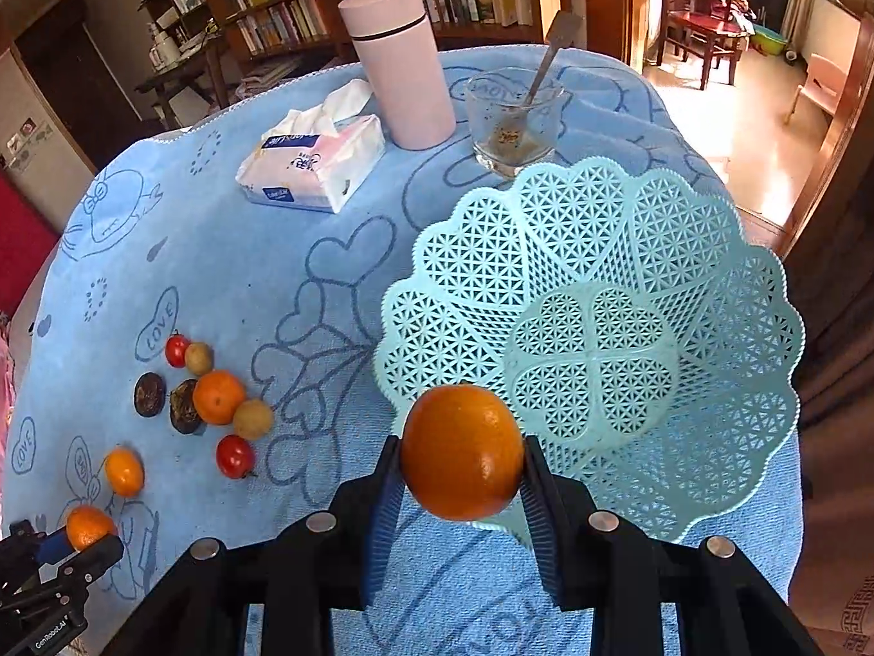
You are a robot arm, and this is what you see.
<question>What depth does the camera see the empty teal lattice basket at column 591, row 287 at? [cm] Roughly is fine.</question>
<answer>23 cm</answer>
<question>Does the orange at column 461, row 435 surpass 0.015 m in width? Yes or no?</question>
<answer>yes</answer>
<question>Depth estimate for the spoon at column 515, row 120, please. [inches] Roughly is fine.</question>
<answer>9 in</answer>
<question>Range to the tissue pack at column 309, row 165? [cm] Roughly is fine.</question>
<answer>28 cm</answer>
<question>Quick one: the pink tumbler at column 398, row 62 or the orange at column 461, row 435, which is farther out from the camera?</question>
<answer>the pink tumbler</answer>
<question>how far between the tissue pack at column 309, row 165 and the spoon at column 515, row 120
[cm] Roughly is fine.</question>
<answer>17 cm</answer>
